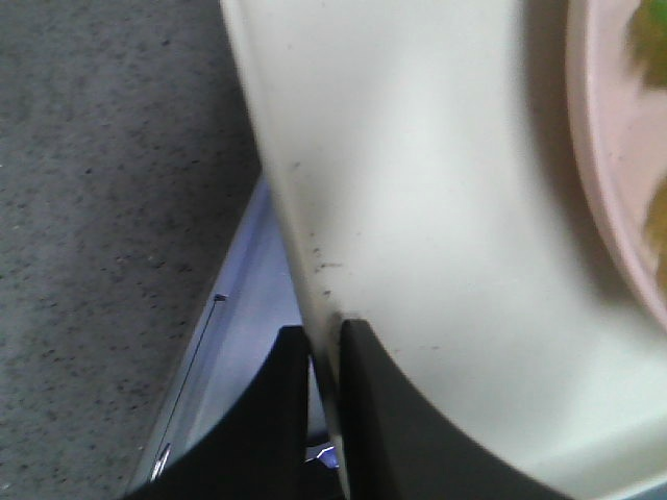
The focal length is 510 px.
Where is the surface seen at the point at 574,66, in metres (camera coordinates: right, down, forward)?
(0.058, -0.037, 0.118)

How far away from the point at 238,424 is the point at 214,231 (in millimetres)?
175

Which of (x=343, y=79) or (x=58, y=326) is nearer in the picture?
(x=343, y=79)

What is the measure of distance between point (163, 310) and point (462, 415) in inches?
5.88

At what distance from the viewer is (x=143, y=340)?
238 mm

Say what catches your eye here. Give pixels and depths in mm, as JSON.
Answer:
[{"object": "plate", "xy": [615, 156], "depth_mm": 130}]

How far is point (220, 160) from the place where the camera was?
249mm

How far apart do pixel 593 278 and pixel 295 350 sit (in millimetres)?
91

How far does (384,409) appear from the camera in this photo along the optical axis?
8.1cm

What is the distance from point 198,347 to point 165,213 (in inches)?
2.58

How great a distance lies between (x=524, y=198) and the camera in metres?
0.136

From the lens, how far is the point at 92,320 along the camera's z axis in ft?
0.780

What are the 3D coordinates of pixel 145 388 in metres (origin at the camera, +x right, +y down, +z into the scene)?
(-0.080, 0.073, 0.237)

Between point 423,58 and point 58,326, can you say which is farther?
point 58,326

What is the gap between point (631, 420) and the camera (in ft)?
0.498

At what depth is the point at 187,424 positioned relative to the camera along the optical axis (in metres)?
0.251

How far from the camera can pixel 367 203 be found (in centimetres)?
12.9

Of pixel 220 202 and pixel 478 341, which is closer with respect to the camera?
pixel 478 341
